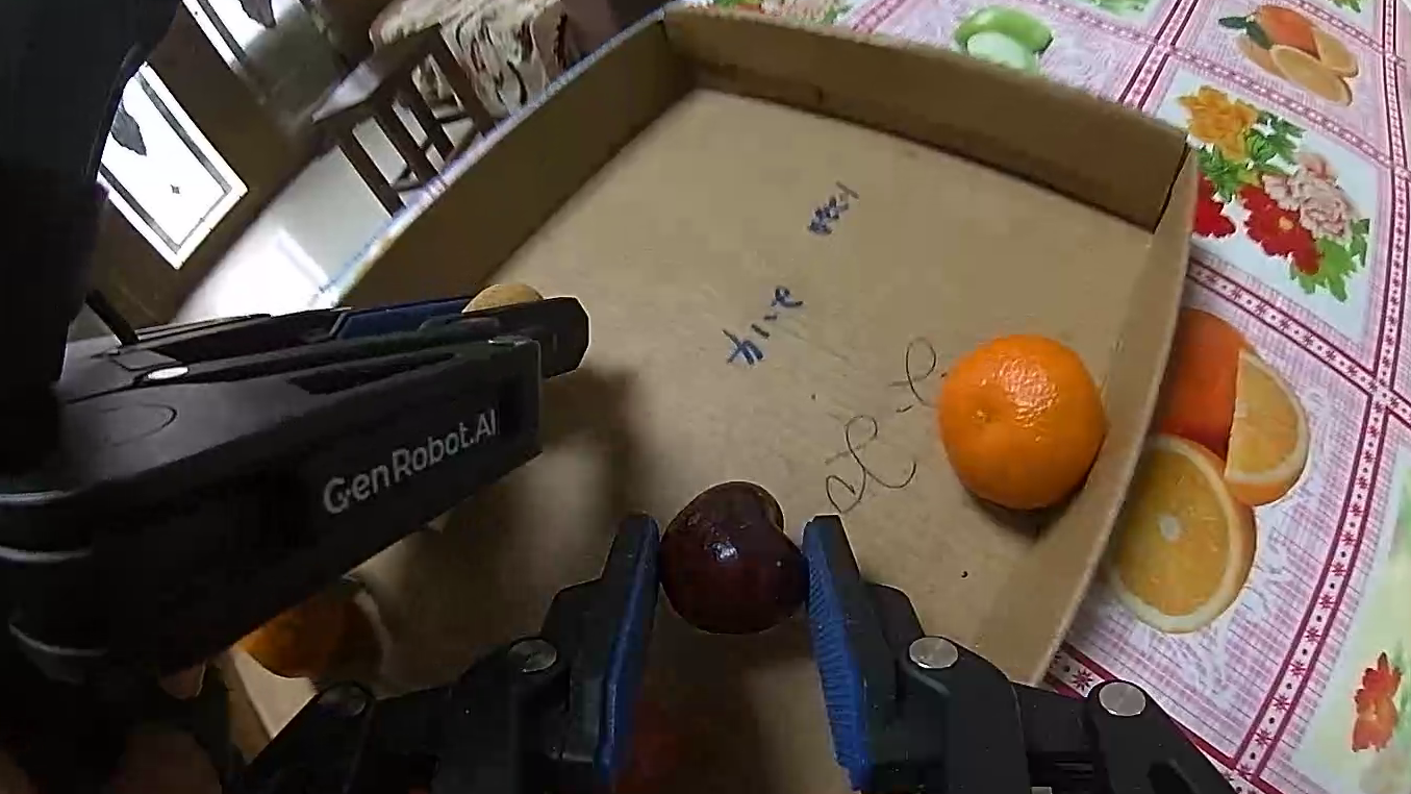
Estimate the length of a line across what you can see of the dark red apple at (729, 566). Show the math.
True size ≈ 2.9 cm
Edge pixels: (696, 496), (761, 632)
Size in the image = √((761 − 696)² + (632 − 496)²) = 151 px
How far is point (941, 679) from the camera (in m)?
0.07
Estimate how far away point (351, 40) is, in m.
2.29
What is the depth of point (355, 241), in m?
1.83
